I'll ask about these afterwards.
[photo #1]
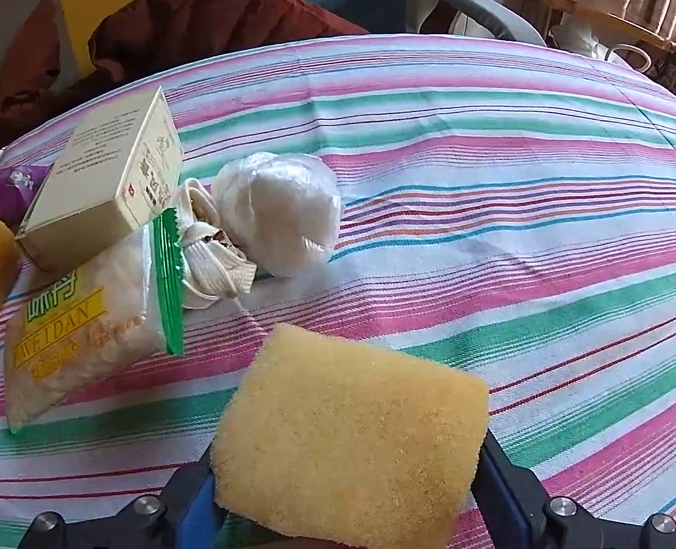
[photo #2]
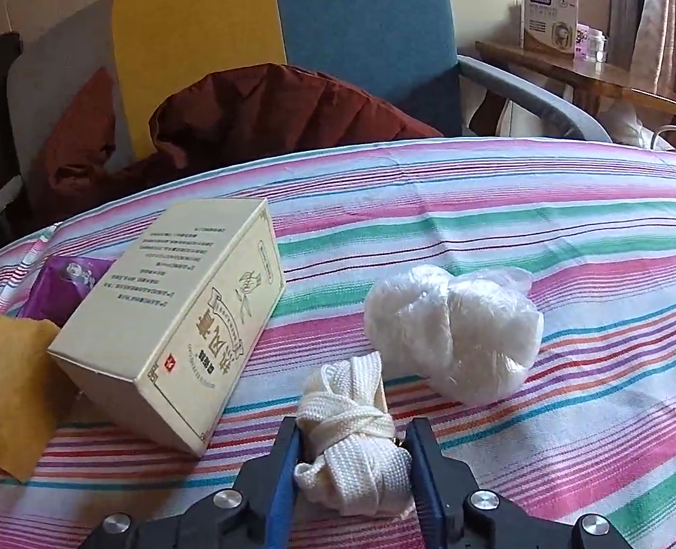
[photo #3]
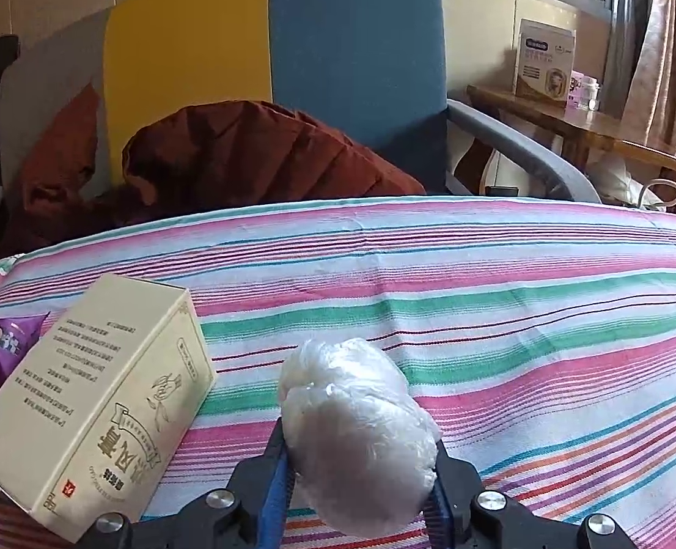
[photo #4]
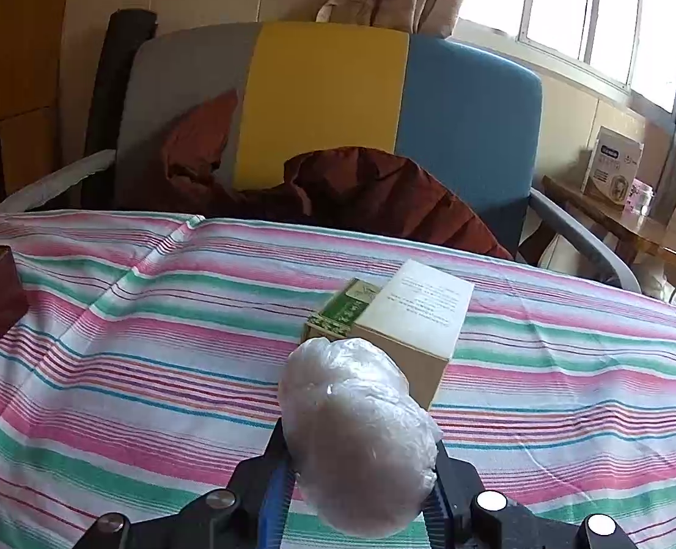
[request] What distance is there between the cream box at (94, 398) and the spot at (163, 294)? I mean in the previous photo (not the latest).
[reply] I get 4.8 cm.
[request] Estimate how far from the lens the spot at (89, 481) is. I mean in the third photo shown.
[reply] Roughly 8.0 cm.
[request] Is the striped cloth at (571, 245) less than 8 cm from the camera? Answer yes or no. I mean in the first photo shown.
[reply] no
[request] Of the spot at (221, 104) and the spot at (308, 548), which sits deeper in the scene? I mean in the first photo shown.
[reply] The spot at (221, 104) sits farther back.
